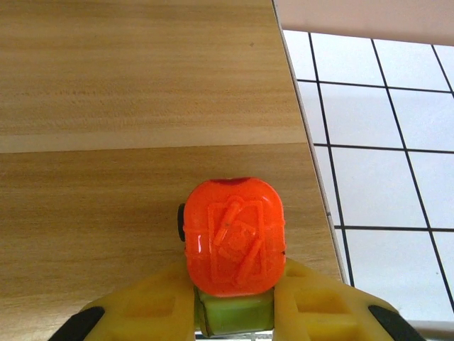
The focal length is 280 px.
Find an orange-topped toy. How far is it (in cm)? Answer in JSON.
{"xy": [234, 217], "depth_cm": 6.2}
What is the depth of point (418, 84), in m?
0.398
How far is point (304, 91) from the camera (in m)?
0.370
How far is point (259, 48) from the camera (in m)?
0.169
